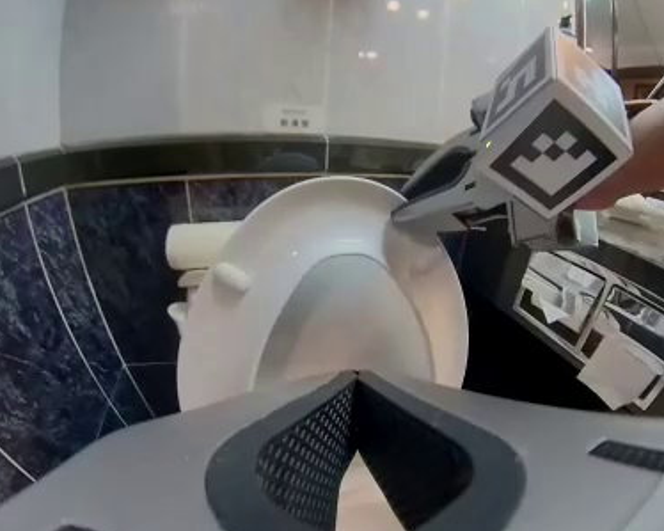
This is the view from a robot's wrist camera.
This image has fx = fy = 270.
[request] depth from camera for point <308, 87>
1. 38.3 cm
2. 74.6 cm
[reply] 1
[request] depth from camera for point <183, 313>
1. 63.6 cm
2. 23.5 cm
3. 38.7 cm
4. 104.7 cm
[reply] 3
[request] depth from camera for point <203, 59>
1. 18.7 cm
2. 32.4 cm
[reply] 2
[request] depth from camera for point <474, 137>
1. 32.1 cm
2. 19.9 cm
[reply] 2
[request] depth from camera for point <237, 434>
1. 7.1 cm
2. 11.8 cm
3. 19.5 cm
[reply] 1
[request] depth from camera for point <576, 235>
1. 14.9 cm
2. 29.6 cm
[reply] 1
